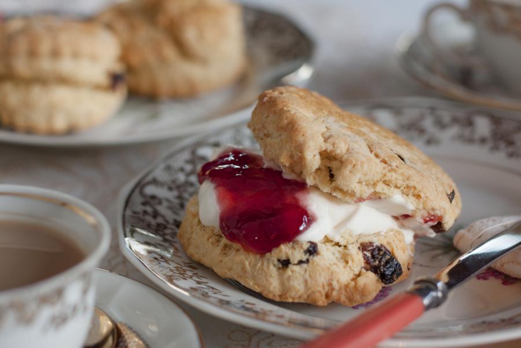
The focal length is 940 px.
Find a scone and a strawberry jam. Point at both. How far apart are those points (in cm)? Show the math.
Scone: pixel (316, 205), depth: about 27.5 cm
Strawberry jam: pixel (256, 201), depth: about 27.6 cm
Gap across the image: about 1.8 cm
Depth gap = 27.6 - 27.5 = 0.1 cm
Straight-line distance = sqrt(gap across the image^2 + depth gap^2) = sqrt(1.8^2 + 0.1^2) = 1.8 cm
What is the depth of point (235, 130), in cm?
36.7
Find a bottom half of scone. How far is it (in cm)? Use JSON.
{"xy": [303, 263], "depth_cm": 27.0}
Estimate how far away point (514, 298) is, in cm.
27.6
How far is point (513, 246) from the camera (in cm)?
28.1
